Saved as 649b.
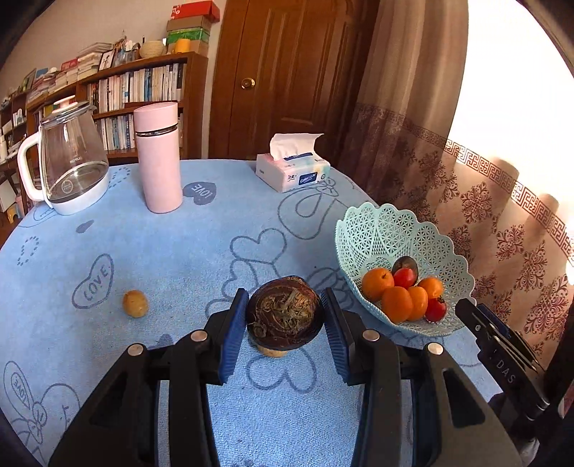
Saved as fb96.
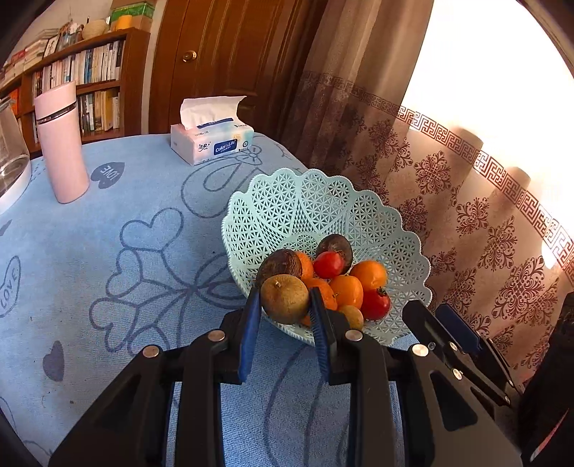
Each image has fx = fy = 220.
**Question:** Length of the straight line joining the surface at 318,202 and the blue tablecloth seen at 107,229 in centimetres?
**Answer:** 25.8

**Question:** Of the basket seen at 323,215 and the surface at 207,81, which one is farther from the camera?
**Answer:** surface at 207,81

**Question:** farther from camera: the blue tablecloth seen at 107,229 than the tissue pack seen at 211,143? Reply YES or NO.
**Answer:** NO

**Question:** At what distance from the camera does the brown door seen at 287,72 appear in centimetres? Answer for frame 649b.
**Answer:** 95.2

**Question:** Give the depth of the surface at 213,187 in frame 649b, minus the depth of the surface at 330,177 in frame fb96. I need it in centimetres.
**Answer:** 10.6

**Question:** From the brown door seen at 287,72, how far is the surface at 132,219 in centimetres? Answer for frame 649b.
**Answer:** 112.3

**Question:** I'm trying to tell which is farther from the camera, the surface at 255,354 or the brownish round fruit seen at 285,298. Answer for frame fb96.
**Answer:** surface at 255,354

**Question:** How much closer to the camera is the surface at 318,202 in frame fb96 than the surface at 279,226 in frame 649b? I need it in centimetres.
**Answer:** 4.2

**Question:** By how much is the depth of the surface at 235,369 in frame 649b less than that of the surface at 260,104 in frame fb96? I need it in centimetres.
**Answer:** 88.3

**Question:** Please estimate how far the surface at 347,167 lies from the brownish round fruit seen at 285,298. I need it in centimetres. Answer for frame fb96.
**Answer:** 86.1

